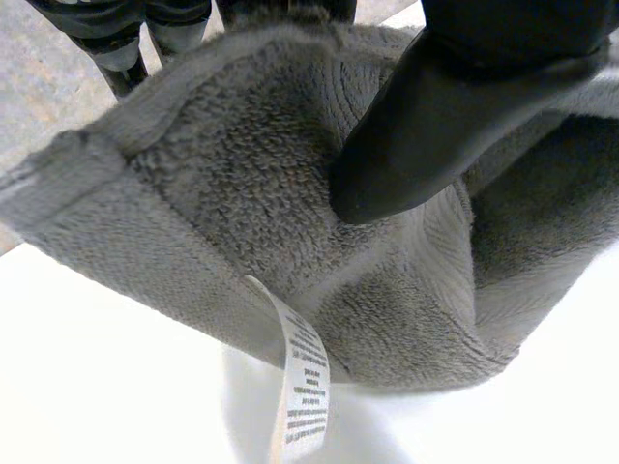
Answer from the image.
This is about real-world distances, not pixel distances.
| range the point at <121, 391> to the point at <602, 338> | 35.1 centimeters |
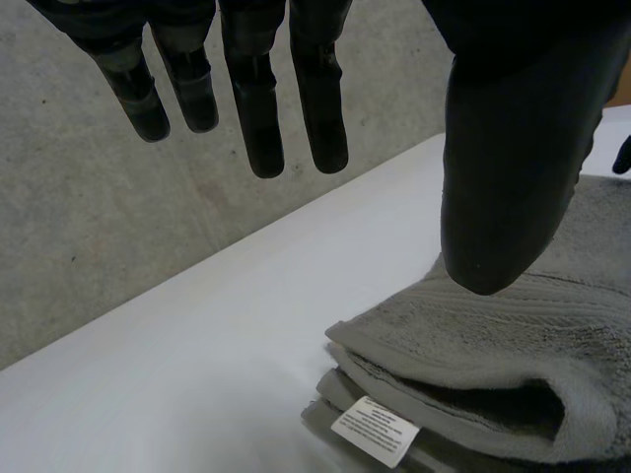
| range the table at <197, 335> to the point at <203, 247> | 27.9 centimeters |
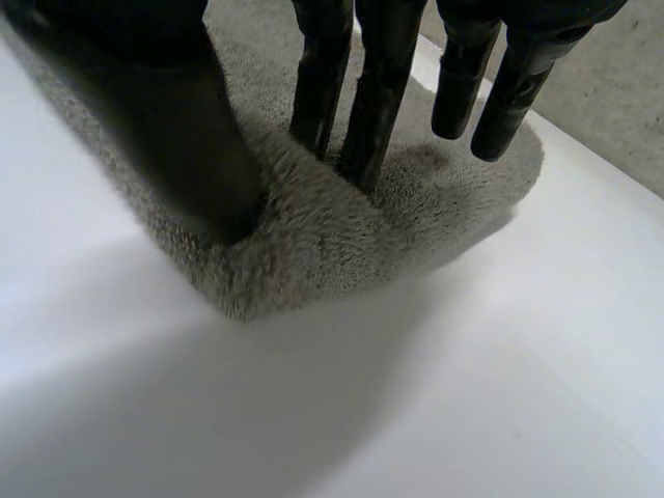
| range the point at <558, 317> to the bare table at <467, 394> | 12.5 centimeters |
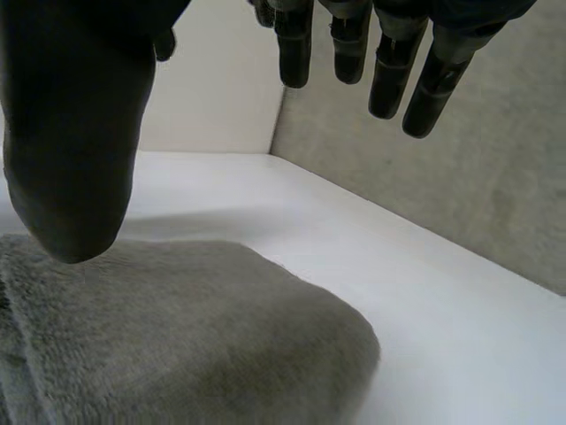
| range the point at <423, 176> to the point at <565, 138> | 23.6 centimeters |
